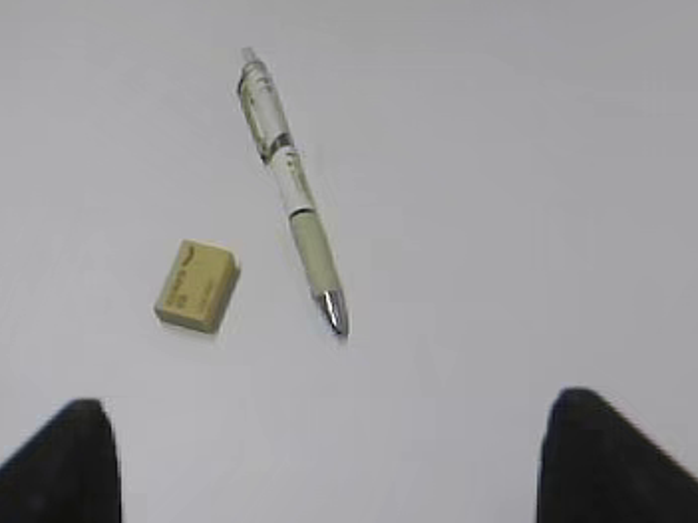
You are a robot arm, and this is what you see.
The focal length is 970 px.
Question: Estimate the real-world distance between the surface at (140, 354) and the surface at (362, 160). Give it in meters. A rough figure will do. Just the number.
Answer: 0.12

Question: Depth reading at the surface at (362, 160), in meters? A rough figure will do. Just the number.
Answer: 0.41

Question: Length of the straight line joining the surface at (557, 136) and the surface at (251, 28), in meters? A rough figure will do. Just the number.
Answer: 0.15

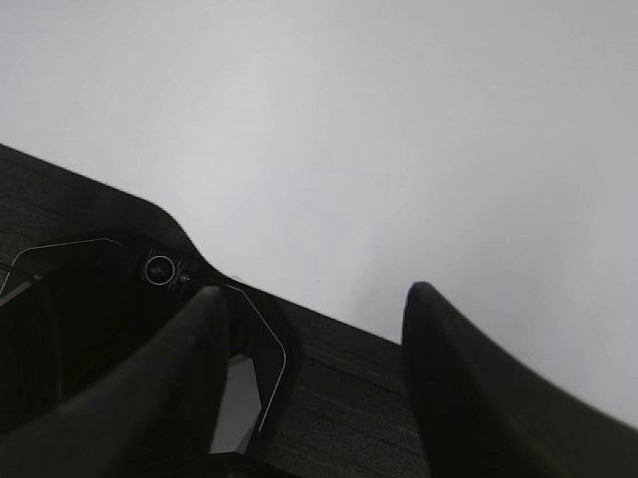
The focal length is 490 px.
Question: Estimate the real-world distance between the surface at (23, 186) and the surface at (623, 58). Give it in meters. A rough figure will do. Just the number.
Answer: 1.04

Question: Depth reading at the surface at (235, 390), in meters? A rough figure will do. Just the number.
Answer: 0.76

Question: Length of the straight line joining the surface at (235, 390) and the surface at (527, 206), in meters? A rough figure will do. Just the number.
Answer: 0.60

